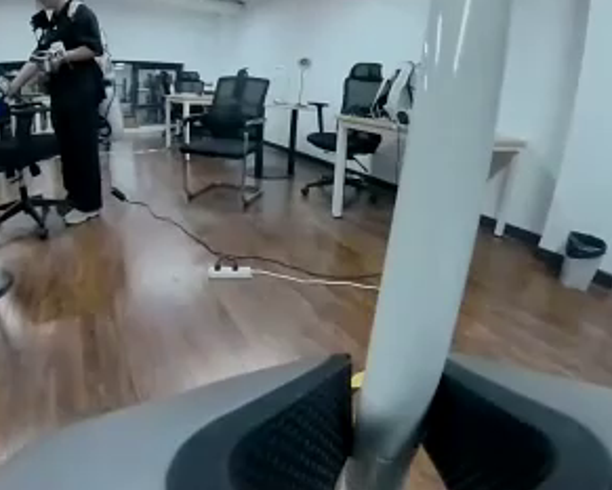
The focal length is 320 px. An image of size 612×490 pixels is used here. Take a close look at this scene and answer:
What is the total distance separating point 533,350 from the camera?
42.38 inches

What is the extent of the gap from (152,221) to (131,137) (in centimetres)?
397.8

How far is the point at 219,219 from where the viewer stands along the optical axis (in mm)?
2233

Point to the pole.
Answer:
[432, 158]

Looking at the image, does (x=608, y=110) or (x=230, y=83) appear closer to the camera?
(x=608, y=110)

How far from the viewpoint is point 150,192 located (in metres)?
2.67

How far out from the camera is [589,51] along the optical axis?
45.77 inches

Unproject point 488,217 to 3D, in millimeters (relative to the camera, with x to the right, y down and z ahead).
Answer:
(1455, -197, 2258)

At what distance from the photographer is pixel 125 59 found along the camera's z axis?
4758 mm

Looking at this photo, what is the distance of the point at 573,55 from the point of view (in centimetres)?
137.5

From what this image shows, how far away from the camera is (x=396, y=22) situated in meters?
2.47

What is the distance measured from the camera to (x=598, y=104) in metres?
1.22

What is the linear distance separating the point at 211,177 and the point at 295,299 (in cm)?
216.0

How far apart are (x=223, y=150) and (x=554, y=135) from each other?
7.753 feet

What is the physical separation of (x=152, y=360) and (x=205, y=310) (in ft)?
1.05

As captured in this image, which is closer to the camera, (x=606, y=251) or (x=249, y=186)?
(x=606, y=251)

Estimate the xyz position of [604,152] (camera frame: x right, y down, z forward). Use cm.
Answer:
(170.4, -50.3, 127.3)

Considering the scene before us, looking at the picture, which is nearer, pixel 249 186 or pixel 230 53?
pixel 249 186
